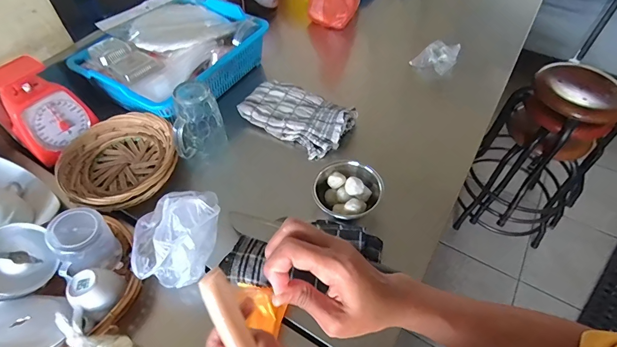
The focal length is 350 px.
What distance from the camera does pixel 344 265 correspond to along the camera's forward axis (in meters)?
0.24

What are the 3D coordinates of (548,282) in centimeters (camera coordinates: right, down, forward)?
(90.7, 41.1, 132.6)

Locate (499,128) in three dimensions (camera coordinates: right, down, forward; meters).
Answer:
(0.725, -0.173, 1.337)

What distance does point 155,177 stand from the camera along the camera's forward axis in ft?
1.92

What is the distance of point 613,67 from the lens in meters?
1.83

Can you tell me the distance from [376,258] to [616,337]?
280 millimetres

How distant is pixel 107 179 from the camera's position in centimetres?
60.7

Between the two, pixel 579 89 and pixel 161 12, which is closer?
pixel 161 12

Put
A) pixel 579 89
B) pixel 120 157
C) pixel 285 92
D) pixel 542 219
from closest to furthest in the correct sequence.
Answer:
pixel 120 157
pixel 285 92
pixel 579 89
pixel 542 219

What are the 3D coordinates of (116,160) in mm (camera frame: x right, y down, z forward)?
(-348, -24, 636)

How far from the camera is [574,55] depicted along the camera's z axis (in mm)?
1841

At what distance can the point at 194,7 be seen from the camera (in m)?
0.85

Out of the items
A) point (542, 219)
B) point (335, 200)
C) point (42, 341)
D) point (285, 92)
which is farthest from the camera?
point (542, 219)

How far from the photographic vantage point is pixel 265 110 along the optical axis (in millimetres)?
708

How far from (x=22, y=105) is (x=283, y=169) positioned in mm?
456

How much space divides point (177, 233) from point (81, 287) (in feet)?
0.43

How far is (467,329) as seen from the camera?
0.29 meters

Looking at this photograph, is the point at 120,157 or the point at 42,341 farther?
the point at 120,157

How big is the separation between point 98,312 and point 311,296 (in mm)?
349

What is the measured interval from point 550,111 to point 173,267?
1084mm

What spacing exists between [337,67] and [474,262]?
0.94 meters

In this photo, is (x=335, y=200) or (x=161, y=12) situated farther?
(x=161, y=12)

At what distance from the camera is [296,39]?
1176 mm
